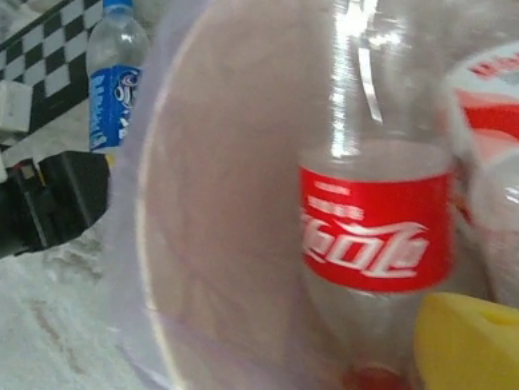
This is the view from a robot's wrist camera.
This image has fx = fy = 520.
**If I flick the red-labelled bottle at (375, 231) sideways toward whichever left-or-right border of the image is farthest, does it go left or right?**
Left.

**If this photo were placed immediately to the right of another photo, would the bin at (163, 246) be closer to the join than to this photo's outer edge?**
Yes.

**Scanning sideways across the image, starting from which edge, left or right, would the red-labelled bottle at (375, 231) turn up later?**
Left.

